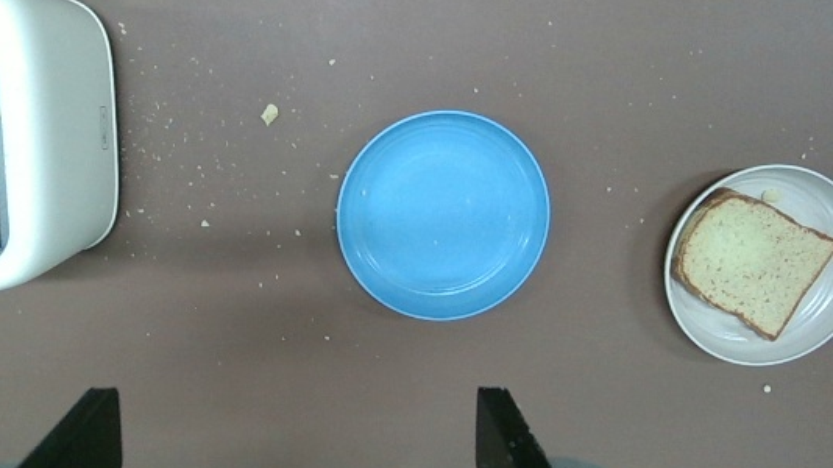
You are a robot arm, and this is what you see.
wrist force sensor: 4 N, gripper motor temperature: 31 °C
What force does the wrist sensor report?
4 N
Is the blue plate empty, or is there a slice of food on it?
Empty, apart from tiny crumbs
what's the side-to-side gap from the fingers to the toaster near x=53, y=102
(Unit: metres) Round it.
left 0.19
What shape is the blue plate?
Round
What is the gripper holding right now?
The gripper isn't holding anything.
